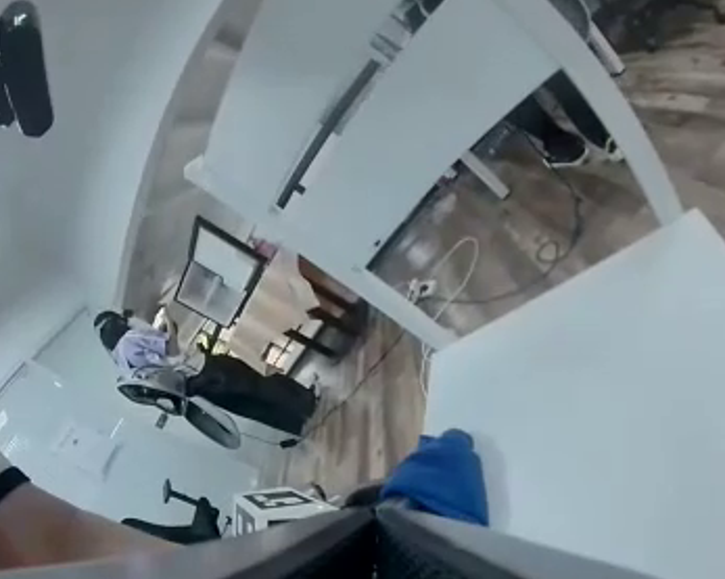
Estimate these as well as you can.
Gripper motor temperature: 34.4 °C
Q: How far back from the lens is the point near (648, 421)? No need to be exact.
A: approx. 0.2 metres
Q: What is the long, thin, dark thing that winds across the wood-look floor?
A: It is a cable.
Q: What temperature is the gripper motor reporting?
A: 34.4 °C
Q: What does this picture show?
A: It shows a tilted view of an indoor workspace with white tables, a wood-look floor, loose cables and people in the background.
Q: What's the 3D distance the point near (648, 421) to the point at (352, 473)? No need to be exact.
A: approx. 1.3 metres
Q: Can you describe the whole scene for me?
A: This is a tilted, wide-angle view of a room with white tables and a wood-look floor. A person in a light top and dark trousers stands near a wooden table, with a fan close by. Cables run across the floor, and a blue item lies at the edge of the nearest white surface.
